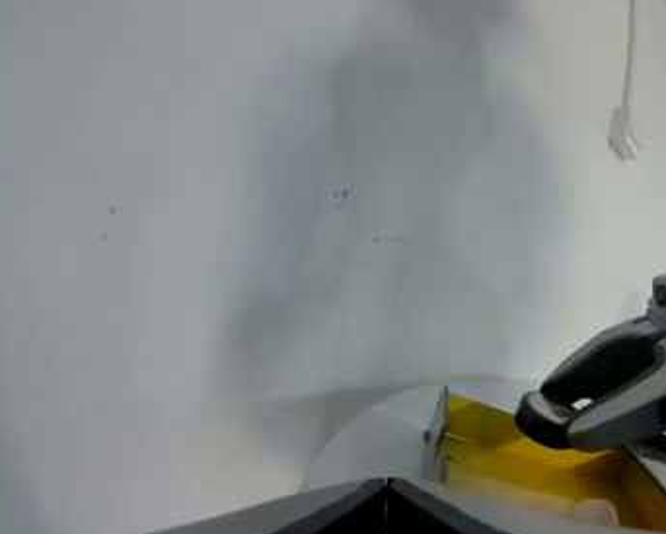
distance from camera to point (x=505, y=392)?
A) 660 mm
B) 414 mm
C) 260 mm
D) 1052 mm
B
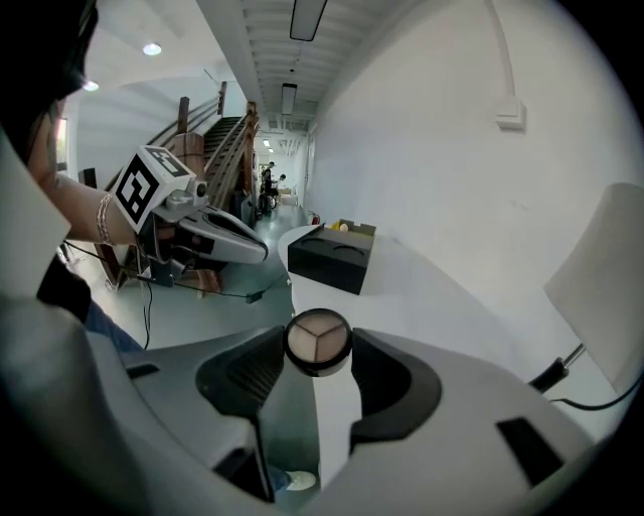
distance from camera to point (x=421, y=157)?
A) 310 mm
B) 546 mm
B
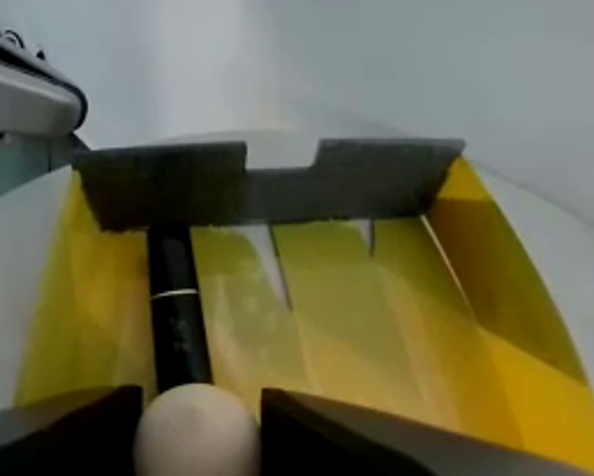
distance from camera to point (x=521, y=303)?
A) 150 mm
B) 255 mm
A
